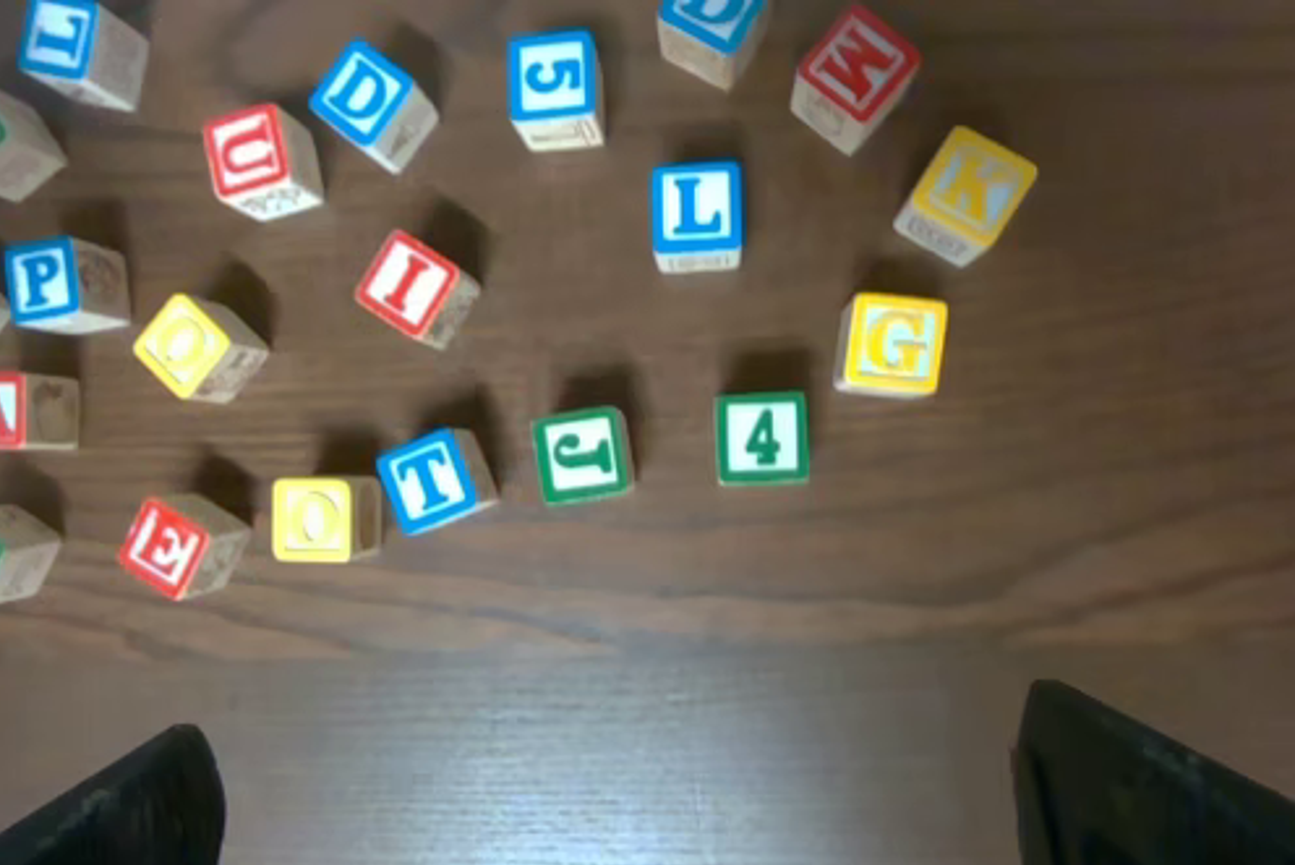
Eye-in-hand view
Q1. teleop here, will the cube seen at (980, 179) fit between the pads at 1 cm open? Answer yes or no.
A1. No.

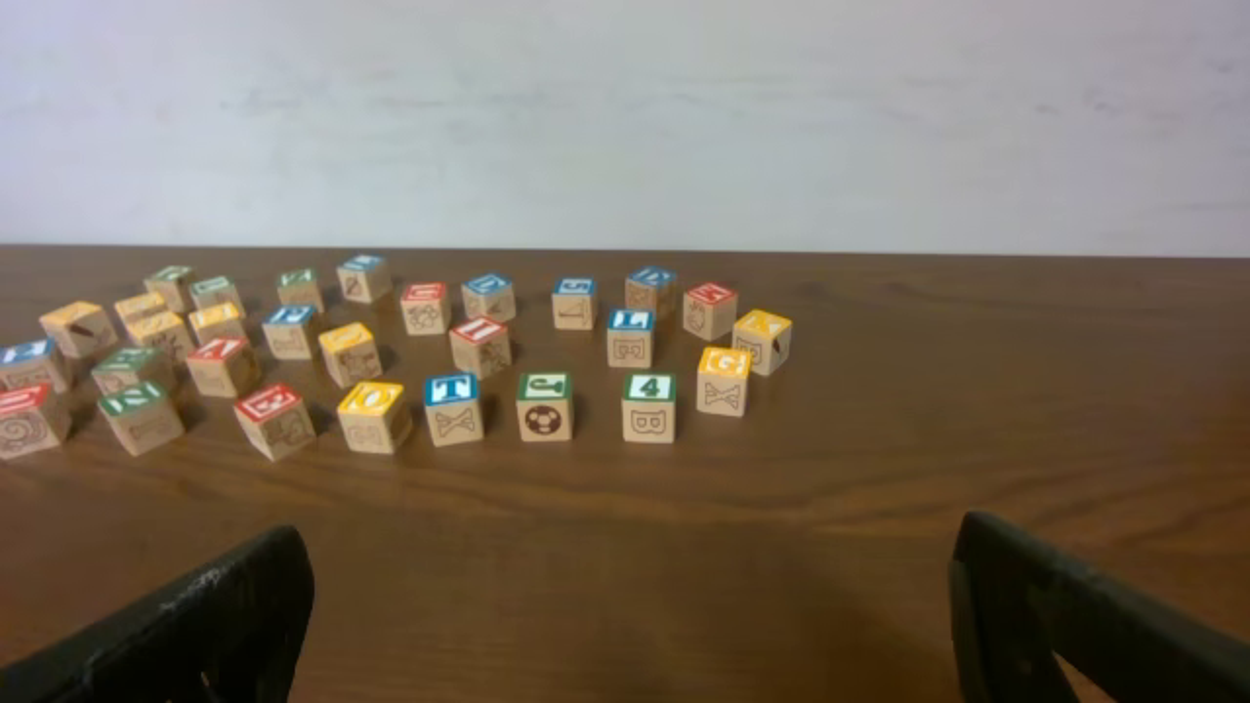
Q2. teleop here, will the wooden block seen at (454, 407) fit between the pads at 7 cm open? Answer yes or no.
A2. Yes.

